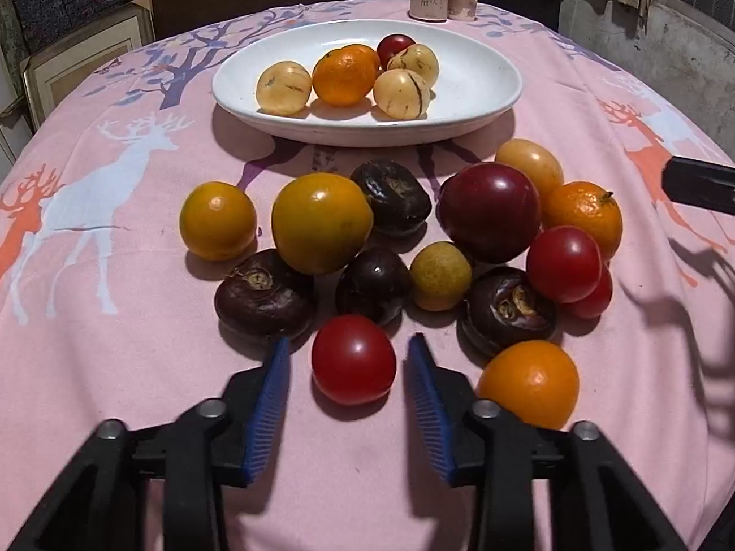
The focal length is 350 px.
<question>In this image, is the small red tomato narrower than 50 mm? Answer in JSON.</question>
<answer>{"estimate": true}</answer>
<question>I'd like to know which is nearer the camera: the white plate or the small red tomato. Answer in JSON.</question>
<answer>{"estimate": "small red tomato"}</answer>
